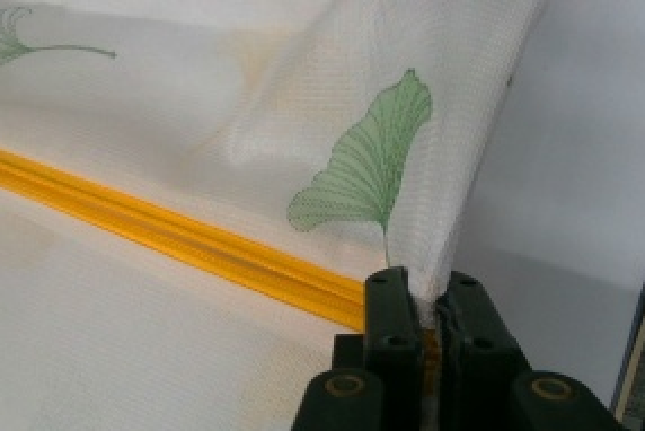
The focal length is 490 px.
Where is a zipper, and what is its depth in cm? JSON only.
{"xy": [118, 215], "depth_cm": 14.6}
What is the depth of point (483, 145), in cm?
9.9
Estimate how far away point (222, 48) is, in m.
0.148
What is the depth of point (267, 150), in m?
0.133
